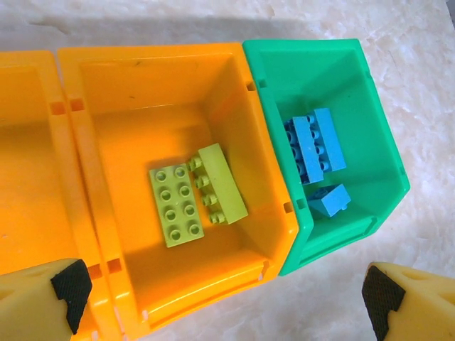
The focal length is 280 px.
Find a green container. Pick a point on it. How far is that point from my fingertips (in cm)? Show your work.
Where the fingertips would meet: at (225, 274), depth ≈ 9.4 cm
Green container: at (302, 76), depth ≈ 26.8 cm
Forward = object depth − fingertip depth = 26.8 − 9.4 = 17.4 cm
Right of the fingertips ≈ 7.6 cm
Down from the fingertips ≈ -12.7 cm
Total distance = √(forward² + right² + down²) = √(17.4² + 7.6² + (-12.7)²) = 22.8 cm
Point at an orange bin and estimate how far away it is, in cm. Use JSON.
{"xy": [147, 106], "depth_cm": 24.1}
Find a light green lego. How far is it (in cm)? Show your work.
Pixel: (171, 182)
Opposite edges: (167, 167), (185, 241)
Size in pixels = √((185 − 167)² + (241 − 167)²) = 76 px
Actual size ≈ 6.2 cm
Distance = focal length × actual size / size in pixels = 280 × 6.2 / 76 = 22.8 cm
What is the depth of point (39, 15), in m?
0.228
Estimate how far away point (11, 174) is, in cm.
19.8
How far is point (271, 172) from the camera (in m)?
0.190
